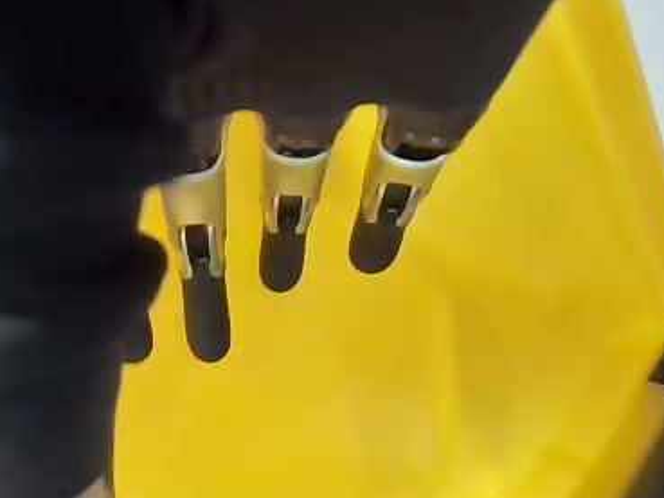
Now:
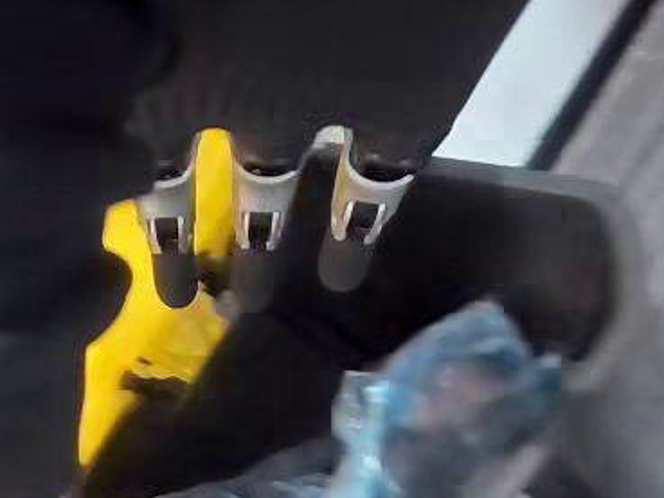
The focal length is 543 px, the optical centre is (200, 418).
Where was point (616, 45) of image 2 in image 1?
out of view
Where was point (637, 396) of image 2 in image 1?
out of view
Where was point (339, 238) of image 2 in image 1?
on the gripper
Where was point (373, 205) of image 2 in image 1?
on the gripper
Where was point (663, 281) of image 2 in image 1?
out of view
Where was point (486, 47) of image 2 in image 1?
on the gripper
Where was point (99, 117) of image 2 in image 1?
on the gripper
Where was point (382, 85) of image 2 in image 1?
on the gripper
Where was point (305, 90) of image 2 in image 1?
on the gripper
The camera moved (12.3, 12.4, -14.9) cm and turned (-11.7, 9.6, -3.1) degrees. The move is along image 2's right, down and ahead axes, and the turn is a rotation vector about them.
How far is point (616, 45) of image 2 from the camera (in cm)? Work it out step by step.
Same point in image 1: out of view, so can't triangulate
Depth ~ 62.6 cm
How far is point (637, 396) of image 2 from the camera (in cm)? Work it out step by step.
Same point in image 1: out of view, so can't triangulate
Depth ~ 53.9 cm
